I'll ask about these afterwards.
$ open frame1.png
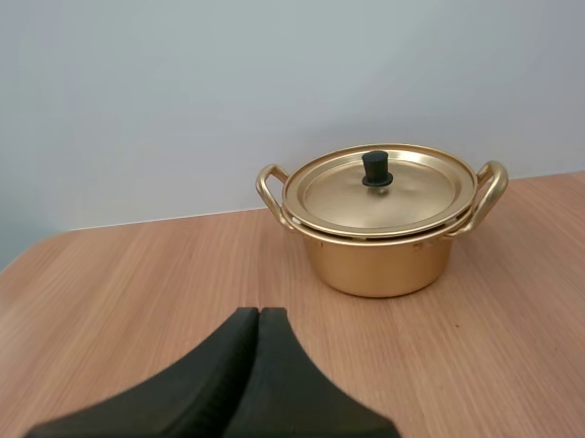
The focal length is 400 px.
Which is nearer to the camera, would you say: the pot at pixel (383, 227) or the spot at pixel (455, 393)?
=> spot at pixel (455, 393)
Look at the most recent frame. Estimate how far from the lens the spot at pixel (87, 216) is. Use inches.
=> 20.1
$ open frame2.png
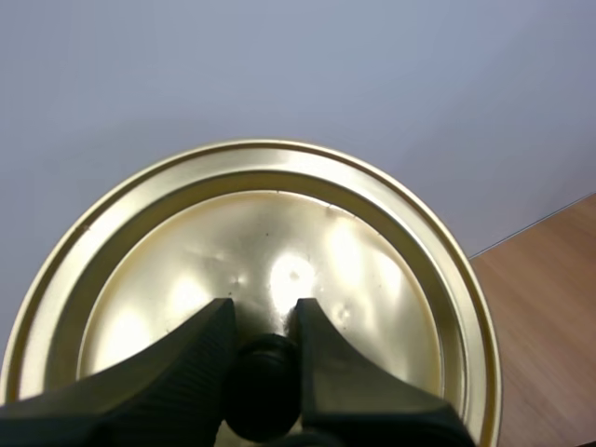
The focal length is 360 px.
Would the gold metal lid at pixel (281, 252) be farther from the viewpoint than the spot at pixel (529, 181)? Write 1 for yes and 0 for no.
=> 0
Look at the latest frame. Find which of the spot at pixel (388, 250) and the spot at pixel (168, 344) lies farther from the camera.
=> spot at pixel (388, 250)
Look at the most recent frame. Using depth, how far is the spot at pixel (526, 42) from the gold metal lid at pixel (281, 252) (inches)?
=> 12.1
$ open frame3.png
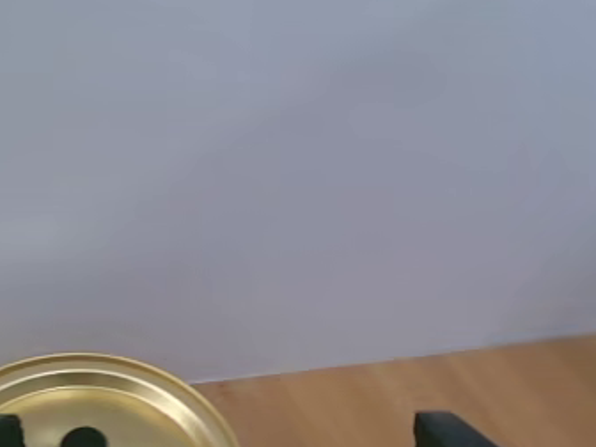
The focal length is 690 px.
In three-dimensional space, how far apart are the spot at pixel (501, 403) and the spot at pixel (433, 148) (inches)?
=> 10.0
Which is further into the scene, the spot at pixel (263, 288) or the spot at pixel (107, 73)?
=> spot at pixel (263, 288)
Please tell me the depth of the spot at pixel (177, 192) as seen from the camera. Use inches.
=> 16.5
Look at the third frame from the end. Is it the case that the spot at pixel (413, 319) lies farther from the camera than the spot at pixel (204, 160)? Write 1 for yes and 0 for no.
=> 0
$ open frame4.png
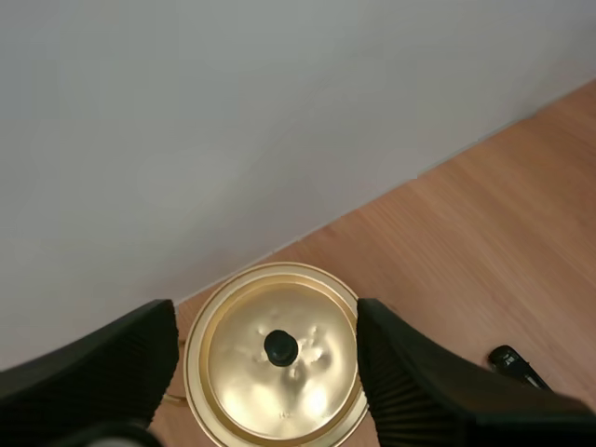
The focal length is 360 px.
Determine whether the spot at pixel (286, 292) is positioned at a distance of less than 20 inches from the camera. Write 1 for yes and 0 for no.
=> 1
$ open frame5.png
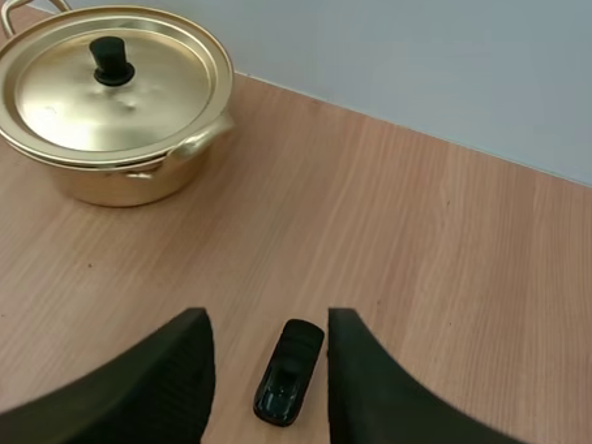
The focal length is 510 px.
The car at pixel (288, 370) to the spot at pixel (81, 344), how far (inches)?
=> 5.2
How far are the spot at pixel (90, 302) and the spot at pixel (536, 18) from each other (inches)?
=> 14.5
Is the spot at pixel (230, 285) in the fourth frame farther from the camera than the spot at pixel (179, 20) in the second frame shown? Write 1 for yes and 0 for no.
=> 1
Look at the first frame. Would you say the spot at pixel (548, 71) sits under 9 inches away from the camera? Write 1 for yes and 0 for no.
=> 0
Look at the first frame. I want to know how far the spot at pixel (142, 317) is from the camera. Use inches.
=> 13.9
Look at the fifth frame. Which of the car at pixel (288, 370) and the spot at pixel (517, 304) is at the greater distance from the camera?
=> spot at pixel (517, 304)
